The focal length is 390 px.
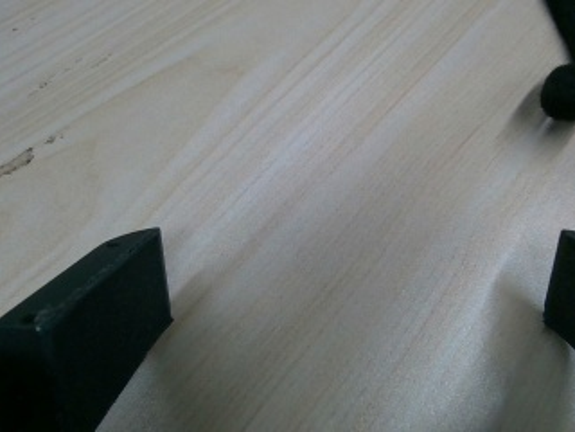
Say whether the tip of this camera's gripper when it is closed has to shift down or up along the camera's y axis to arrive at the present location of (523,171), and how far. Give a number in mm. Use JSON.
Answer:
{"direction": "up", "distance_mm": 20}

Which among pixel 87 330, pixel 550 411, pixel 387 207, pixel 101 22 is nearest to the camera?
pixel 87 330

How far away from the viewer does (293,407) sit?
0.287 ft

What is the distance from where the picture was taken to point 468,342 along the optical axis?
9.0 cm

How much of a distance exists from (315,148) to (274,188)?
0.061ft

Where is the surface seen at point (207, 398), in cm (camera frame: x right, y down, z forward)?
(-1.8, 4.2, 9.0)

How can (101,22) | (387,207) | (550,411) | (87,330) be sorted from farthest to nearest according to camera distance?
(101,22)
(387,207)
(550,411)
(87,330)

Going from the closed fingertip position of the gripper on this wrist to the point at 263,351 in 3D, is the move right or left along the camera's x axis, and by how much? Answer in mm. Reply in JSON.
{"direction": "left", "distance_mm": 26}

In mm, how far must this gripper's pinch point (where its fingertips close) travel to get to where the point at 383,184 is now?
18

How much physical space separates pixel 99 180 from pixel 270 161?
51mm

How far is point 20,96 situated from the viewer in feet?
0.451

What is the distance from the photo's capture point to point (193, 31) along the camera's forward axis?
14.8cm

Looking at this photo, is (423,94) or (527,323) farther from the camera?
(423,94)

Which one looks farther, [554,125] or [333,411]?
[554,125]

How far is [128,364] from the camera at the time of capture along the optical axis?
0.238 ft

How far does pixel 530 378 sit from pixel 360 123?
84mm

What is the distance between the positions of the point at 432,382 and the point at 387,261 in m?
0.031

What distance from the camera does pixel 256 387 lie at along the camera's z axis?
0.090 m

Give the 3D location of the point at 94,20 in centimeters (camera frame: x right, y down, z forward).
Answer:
(-7.3, -7.4, 15.4)

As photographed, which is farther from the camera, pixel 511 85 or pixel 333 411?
pixel 511 85

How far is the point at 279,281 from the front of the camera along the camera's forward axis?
101mm

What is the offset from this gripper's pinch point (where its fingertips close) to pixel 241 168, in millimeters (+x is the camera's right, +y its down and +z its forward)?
(-34, -21, 7)

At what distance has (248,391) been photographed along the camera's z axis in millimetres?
90

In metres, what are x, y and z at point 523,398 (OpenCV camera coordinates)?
(0.054, 0.042, 0.084)

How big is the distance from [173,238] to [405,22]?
0.375ft

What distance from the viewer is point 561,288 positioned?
0.077 m

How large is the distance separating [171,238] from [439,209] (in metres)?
0.075
